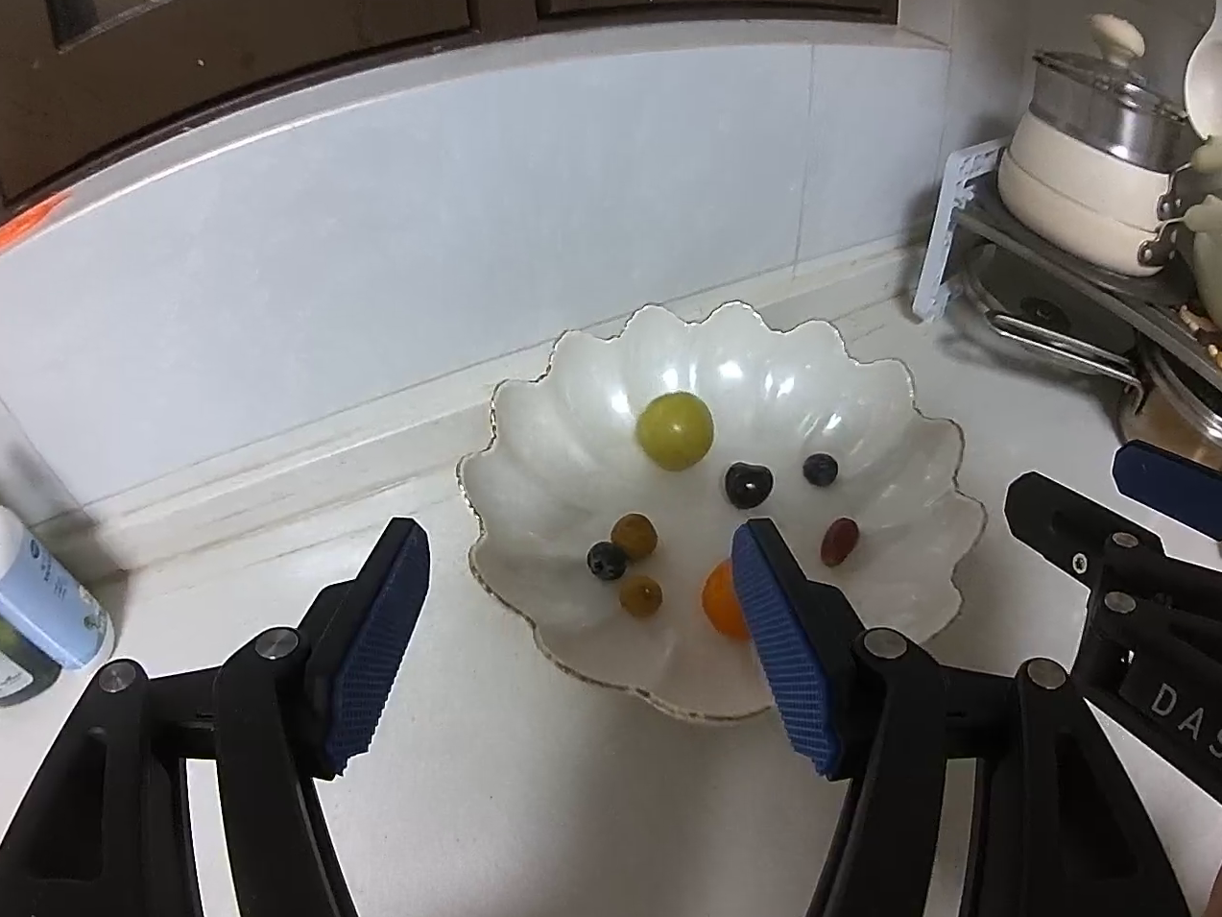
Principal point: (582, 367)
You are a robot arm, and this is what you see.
1. x, y, z in millimetres of the blueberry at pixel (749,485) relative to the camera (x right, y down, z forward)?
[100, 64, 336]
